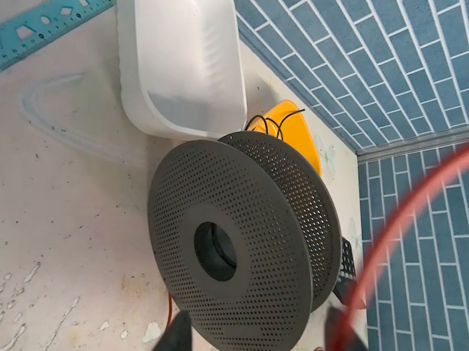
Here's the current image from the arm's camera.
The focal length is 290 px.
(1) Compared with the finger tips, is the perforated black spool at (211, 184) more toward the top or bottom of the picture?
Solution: top
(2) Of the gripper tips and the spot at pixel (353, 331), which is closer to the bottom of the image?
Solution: the spot at pixel (353, 331)
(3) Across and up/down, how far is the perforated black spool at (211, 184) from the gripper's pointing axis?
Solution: left 37 mm and down 51 mm
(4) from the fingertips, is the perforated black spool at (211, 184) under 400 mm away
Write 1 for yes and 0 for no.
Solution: 1
